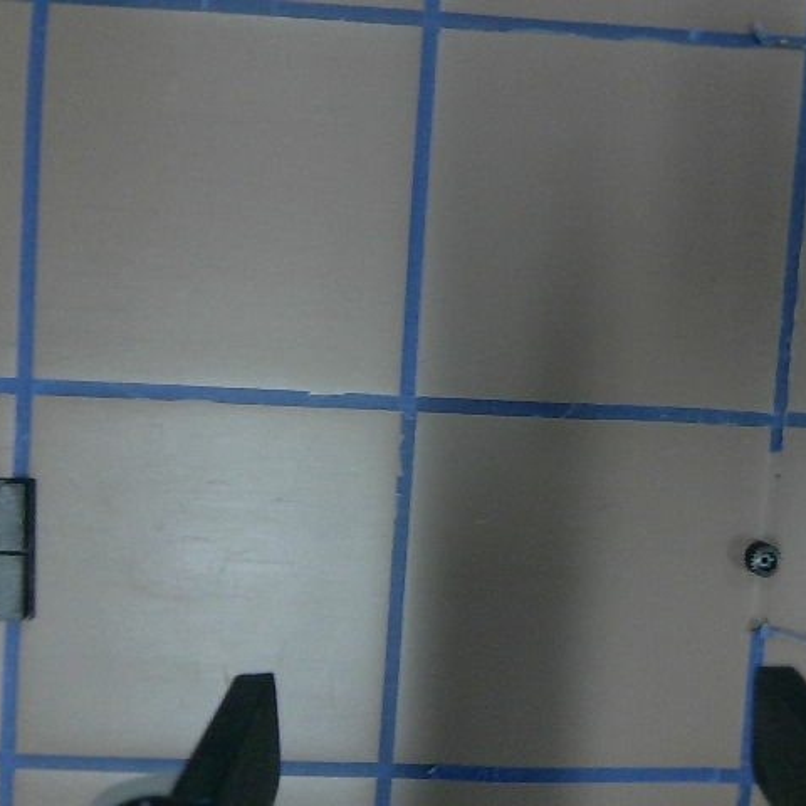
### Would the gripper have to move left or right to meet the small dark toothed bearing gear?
Right for the small dark toothed bearing gear.

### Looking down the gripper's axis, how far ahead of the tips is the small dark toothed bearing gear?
I'd say 342 mm.

